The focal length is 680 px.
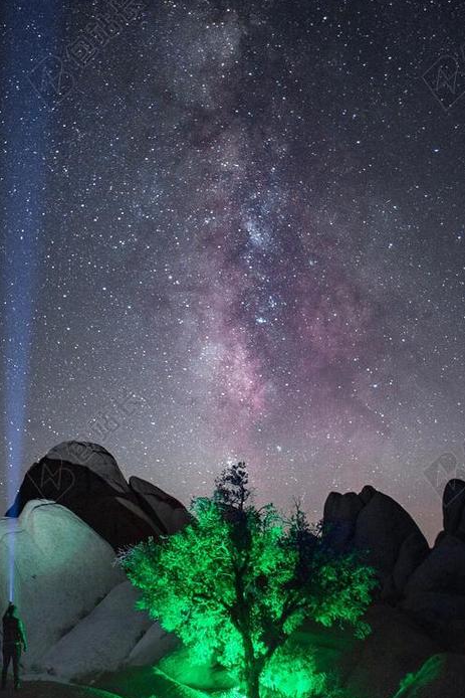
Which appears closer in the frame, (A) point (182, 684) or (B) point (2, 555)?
(A) point (182, 684)

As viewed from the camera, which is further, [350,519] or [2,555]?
[350,519]

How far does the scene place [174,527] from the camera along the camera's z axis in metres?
51.0

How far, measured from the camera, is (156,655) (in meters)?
29.7

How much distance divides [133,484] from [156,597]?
1089 inches

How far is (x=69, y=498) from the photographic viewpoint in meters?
48.8

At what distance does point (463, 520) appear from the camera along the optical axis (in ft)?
176

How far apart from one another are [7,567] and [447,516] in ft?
114

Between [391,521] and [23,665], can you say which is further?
[391,521]

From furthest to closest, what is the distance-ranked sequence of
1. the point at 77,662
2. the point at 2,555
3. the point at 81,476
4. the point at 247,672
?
the point at 81,476 → the point at 2,555 → the point at 77,662 → the point at 247,672

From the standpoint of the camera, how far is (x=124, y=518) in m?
47.9

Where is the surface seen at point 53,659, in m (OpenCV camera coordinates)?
(-8.30, 14.42, 31.52)

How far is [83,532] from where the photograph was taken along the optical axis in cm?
3908

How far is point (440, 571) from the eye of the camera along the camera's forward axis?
4300 cm

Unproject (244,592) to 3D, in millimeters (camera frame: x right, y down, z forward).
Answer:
(434, 9160, 25677)

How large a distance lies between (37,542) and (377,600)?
20.2m

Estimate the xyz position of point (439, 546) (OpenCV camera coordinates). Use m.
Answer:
(13.62, 13.11, 45.73)

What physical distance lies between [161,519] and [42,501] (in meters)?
12.1

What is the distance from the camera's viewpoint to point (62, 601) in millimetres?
35461

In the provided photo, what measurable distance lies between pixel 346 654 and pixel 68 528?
17.2 meters

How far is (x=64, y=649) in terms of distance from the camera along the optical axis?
105 feet

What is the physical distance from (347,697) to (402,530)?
2703 centimetres

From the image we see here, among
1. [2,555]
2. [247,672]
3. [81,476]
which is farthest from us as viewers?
[81,476]
